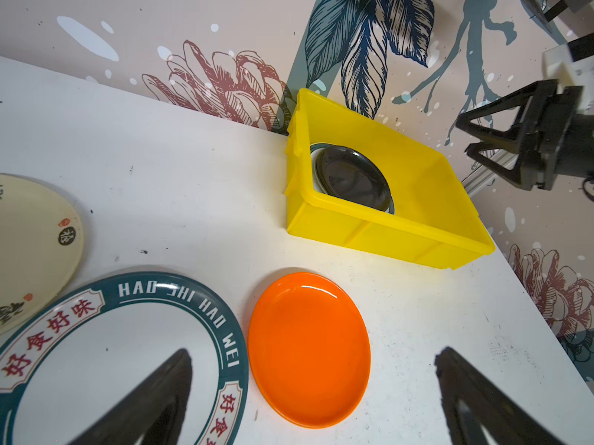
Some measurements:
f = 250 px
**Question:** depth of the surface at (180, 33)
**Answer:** Estimated at 36.9 centimeters.

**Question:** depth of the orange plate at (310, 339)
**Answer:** Estimated at 29.7 centimeters.

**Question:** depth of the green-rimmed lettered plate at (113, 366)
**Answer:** Estimated at 22.0 centimeters.

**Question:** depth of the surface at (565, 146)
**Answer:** Estimated at 22.5 centimeters.

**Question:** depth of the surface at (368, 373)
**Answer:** Estimated at 28.9 centimeters.

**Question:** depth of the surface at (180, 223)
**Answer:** Estimated at 31.6 centimeters.

